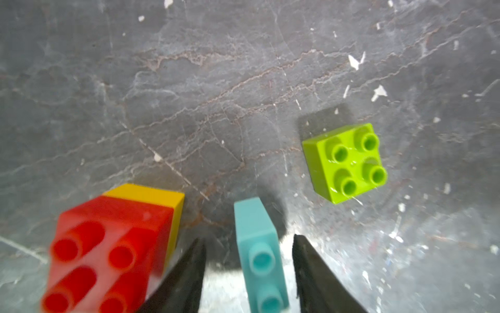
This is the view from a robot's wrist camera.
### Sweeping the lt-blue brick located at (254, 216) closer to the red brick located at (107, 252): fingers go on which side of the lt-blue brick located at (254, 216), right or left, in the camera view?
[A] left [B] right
B

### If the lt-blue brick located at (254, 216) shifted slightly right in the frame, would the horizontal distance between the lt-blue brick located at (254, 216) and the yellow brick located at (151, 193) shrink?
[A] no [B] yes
A

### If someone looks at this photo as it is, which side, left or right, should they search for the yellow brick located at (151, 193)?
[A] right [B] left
B

